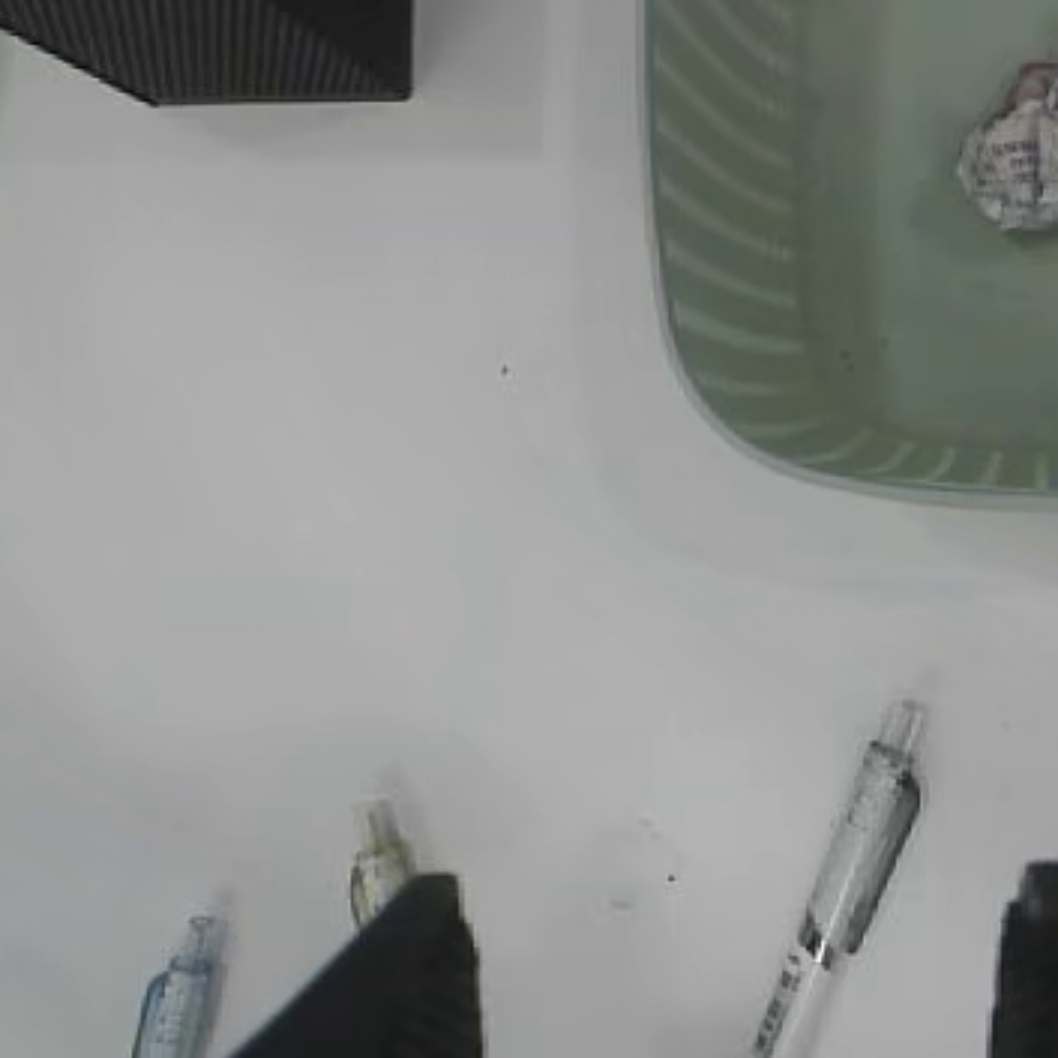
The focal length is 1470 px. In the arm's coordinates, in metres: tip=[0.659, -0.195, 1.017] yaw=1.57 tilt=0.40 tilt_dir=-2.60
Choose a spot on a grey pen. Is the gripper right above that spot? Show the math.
Grey pen: pixel (885, 807)
Spot straight below the gripper: (915, 627)
Error right in the image: about -0.006 m
Error up in the image: about -0.040 m
Image right, in the arm's axes = (cos(yaw), sin(yaw)) = (cos(1.57), sin(1.57)) = (0.001, 1.000)
Image up, in the arm's axes = (-sin(yaw), cos(yaw)) = (-1.000, 0.001)
Move = error right * image right + error up * image up = -0.006 * (0.001, 1.000) + (-0.040) * (-1.000, 0.001) = (0.040, -0.006) m
Target = tip + move = (0.659, -0.195) + (0.040, -0.006) = (0.699, -0.201) m
Distance to move = sqrt(0.040^2 + (-0.006)^2) = 0.040 m
Lined up (within 0.02 m)? 0.040 >= 0.02, so no
